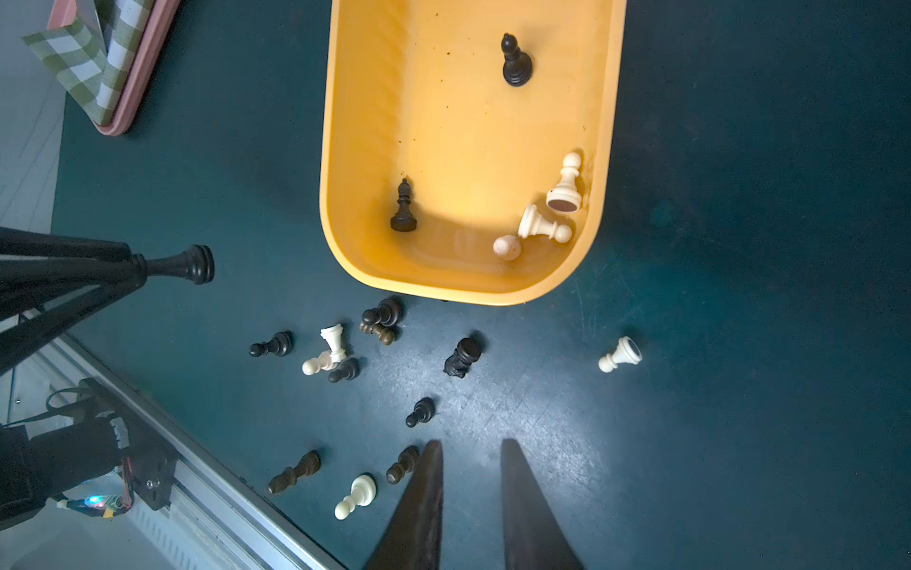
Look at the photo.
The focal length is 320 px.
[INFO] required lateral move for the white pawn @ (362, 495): Left
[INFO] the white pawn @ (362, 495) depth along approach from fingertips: 3.9 inches
